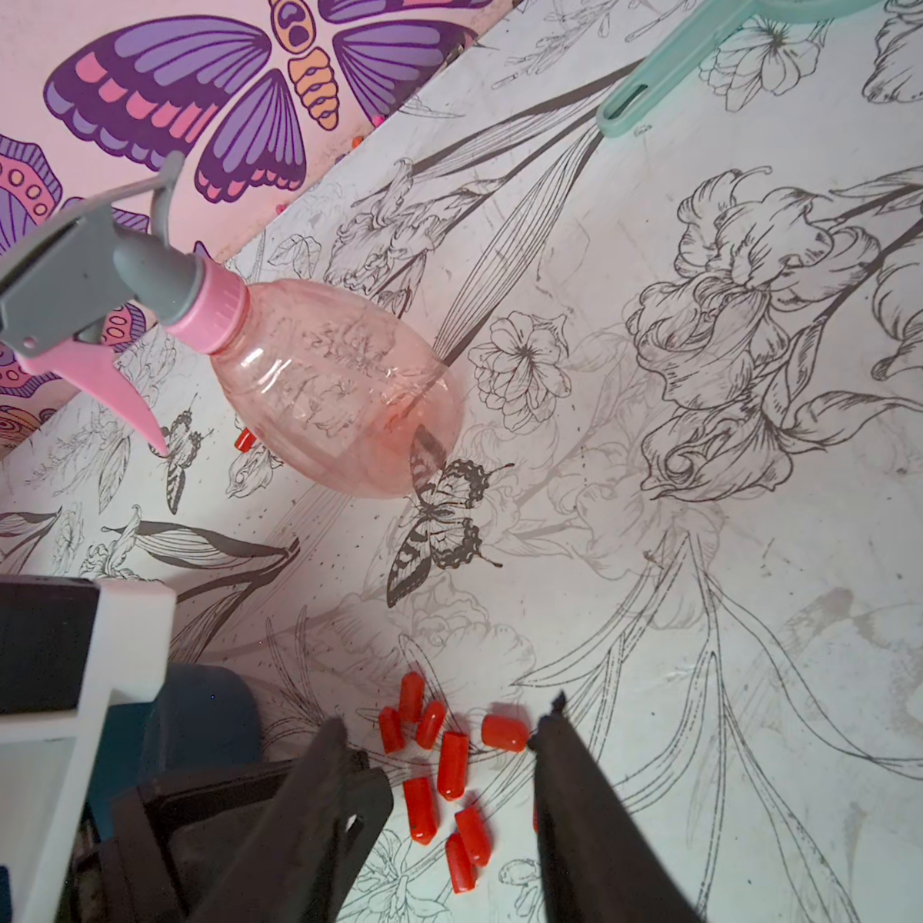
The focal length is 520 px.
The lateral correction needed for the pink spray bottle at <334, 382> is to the left.
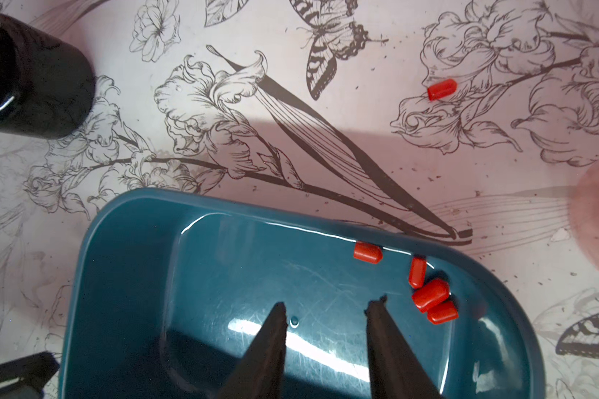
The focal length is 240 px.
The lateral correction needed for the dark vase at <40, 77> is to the left.
